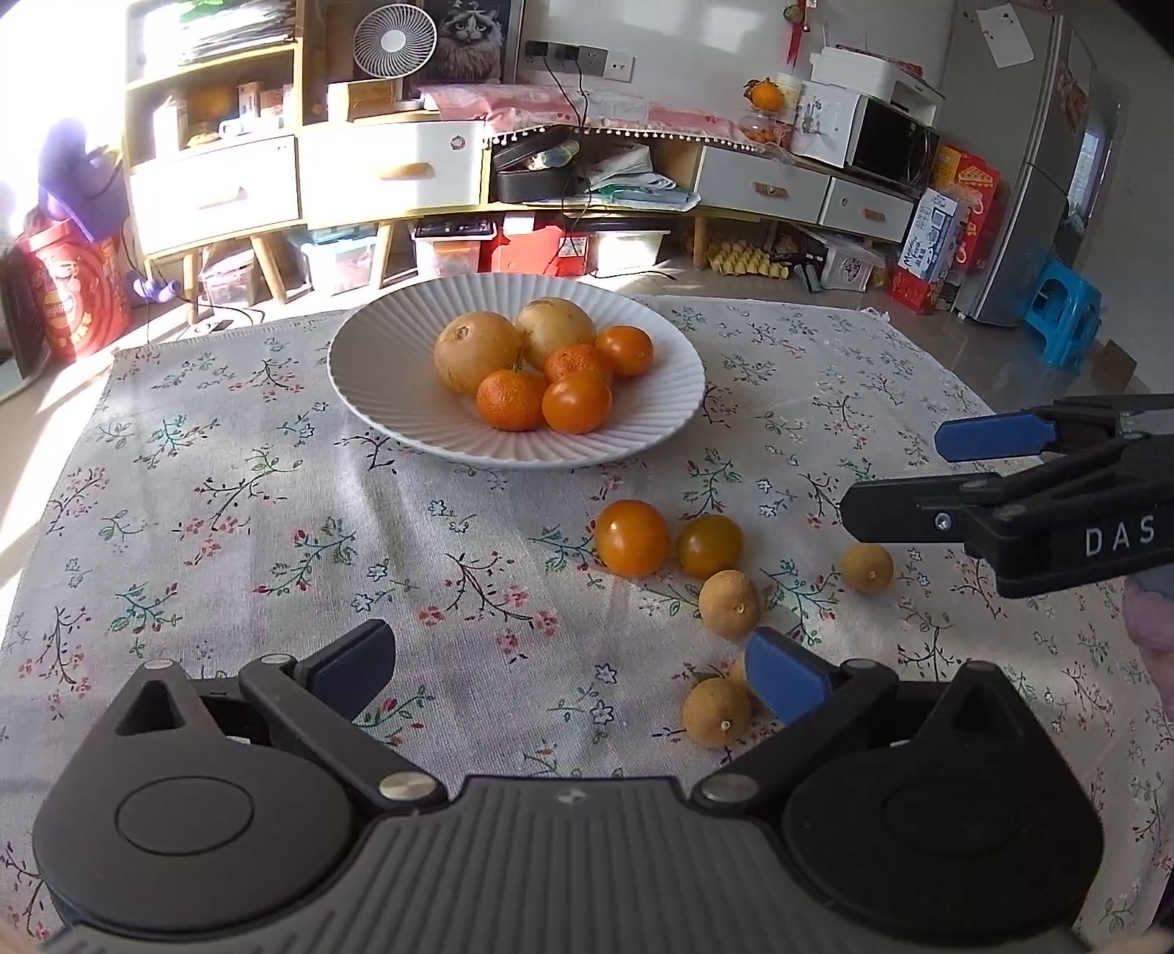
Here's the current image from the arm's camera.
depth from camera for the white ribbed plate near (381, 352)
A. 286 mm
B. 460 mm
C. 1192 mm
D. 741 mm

A.

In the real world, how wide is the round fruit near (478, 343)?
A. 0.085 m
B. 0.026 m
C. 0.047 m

C.

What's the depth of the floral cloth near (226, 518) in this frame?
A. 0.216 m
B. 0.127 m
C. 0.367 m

A.

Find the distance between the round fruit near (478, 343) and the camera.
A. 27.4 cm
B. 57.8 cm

A.

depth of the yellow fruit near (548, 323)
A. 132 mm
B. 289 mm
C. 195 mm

B.

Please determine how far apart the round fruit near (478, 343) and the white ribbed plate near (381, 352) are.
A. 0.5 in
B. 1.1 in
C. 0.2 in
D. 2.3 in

D.

